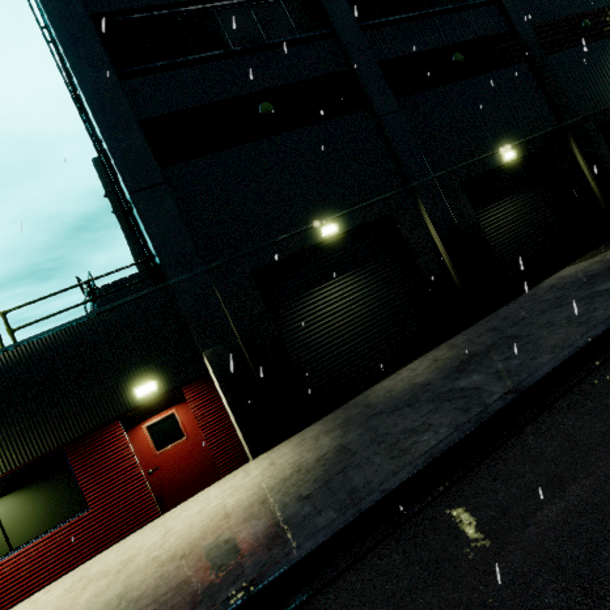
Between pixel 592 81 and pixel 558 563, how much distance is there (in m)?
20.2

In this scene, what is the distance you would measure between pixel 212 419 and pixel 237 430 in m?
0.68

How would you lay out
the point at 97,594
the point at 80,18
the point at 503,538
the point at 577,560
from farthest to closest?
1. the point at 80,18
2. the point at 97,594
3. the point at 503,538
4. the point at 577,560

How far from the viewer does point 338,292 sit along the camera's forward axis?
12650 millimetres

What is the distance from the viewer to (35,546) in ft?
32.2

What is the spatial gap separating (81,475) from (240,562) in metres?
5.41

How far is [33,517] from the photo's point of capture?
9963mm

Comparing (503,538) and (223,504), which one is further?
(223,504)

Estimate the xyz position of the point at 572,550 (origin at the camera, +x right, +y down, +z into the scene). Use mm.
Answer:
(2585, 2348, 4097)

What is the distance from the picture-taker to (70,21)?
10929mm

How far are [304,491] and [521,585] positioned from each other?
4243 mm

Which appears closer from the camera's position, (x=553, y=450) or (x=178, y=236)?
(x=553, y=450)

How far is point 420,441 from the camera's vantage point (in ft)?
23.8

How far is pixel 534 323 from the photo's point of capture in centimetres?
1020

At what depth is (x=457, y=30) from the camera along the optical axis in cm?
1484

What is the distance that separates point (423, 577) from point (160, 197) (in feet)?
32.6

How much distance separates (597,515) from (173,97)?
12.8 metres

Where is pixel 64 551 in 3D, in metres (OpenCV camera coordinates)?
(-5.10, 5.22, 9.93)

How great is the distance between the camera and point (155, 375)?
10763 millimetres

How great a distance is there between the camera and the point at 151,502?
10.5 m

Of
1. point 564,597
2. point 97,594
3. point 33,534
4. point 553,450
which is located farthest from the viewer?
point 33,534

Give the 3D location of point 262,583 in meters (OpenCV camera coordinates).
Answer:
(-0.51, 3.49, 5.72)

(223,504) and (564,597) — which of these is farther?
(223,504)
